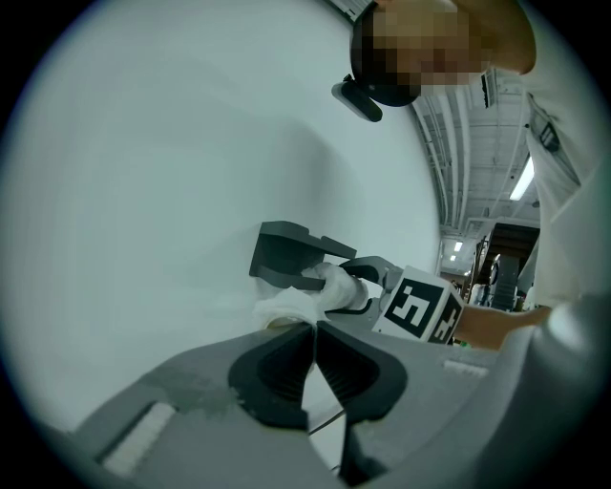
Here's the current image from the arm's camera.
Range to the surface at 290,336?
3.1 inches, roughly.
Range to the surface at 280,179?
9.8 inches, roughly.
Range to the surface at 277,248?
10.4 inches, roughly.
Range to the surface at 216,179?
7.2 inches, roughly.
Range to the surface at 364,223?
17.6 inches, roughly.
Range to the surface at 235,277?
8.7 inches, roughly.
